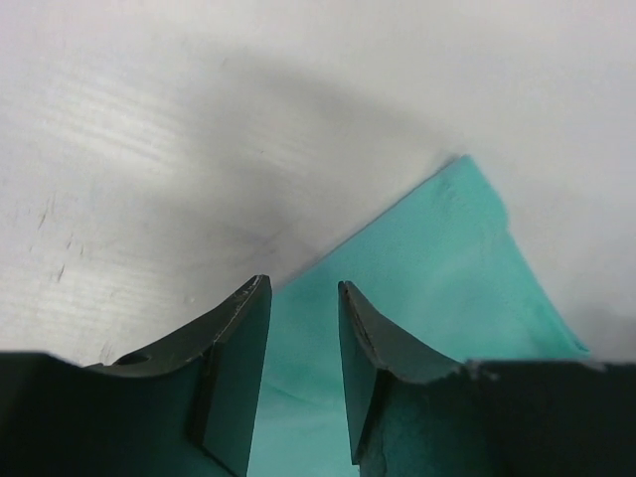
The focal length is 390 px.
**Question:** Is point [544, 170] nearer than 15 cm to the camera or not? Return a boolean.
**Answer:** false

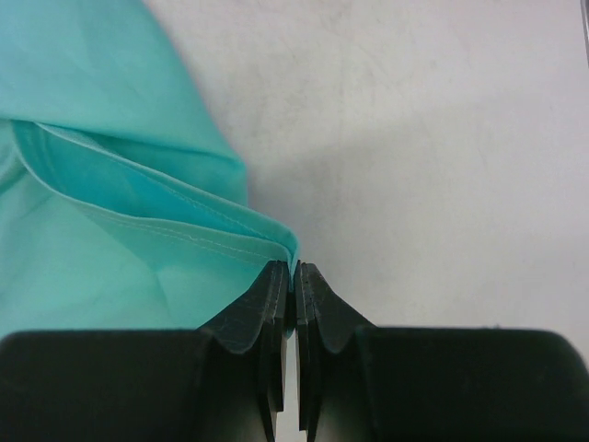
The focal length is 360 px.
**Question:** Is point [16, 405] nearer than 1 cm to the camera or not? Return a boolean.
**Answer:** false

